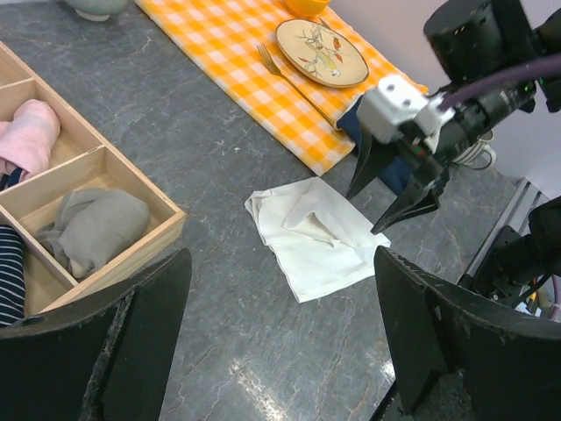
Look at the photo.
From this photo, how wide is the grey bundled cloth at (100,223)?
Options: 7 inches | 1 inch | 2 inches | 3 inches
3 inches
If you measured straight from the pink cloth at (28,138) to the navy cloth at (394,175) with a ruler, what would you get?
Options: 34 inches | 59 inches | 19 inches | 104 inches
19 inches
